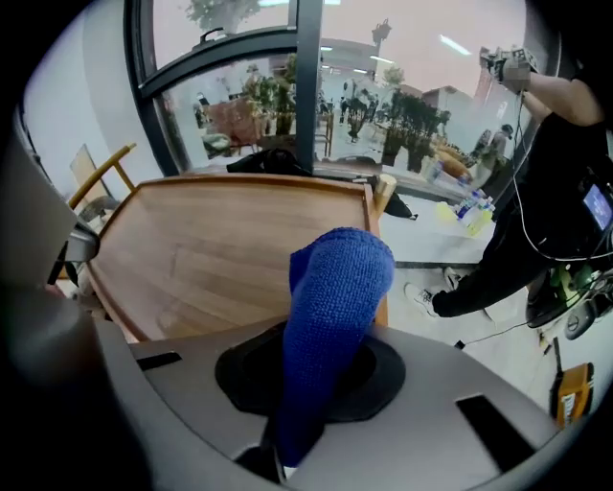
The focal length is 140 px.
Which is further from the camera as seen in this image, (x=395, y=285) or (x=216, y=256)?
(x=395, y=285)

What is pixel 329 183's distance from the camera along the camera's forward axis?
8.49 inches

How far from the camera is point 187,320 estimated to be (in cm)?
11.0

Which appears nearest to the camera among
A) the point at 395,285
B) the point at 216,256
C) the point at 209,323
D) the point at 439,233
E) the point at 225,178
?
the point at 209,323

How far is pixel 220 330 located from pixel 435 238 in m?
0.838

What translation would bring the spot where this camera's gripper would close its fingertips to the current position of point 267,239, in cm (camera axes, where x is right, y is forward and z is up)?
(-4.8, 6.1, 5.9)

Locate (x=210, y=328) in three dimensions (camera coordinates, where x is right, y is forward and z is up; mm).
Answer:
(-99, 109, -81)

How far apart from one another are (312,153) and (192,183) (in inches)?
19.79

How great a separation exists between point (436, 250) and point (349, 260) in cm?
89.3

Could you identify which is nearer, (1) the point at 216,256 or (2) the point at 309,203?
(1) the point at 216,256

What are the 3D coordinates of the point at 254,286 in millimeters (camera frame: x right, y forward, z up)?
(-59, 135, -42)

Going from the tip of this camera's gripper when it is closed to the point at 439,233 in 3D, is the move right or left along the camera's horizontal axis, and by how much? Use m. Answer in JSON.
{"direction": "right", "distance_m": 0.620}

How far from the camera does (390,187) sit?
17.0 centimetres

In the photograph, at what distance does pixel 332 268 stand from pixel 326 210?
14.7 cm

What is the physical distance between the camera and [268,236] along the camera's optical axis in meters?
0.170

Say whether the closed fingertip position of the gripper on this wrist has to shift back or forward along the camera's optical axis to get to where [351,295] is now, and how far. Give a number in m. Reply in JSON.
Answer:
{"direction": "back", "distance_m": 0.053}

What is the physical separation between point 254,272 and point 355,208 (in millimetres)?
157

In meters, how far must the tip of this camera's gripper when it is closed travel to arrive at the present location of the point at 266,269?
0.063

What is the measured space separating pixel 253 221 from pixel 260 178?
9.1cm

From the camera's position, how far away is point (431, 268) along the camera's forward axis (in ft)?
2.792

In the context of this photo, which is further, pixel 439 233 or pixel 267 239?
pixel 439 233

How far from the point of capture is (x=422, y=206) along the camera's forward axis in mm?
680

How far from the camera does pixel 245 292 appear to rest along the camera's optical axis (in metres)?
0.132

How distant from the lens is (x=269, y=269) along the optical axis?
5.74 inches

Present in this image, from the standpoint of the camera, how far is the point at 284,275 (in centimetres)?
14.2

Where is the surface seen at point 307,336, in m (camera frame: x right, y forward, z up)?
(-0.003, 0.060, -0.042)

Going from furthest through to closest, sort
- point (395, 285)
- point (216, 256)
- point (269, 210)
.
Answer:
1. point (395, 285)
2. point (269, 210)
3. point (216, 256)
